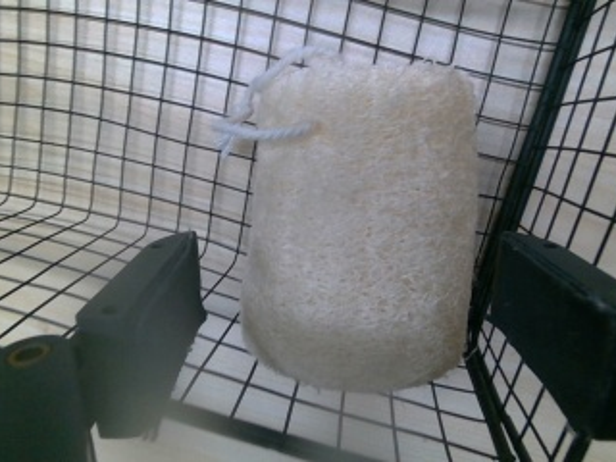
Taking depth into account, the surface at <507, 41> and the surface at <283, 324> are 0.116 meters apart.
Looking at the surface at <507, 41> and the surface at <422, 228>, the one further back is the surface at <507, 41>.
Along the camera's viewing axis, the surface at <283, 324> is 0.103 meters out.
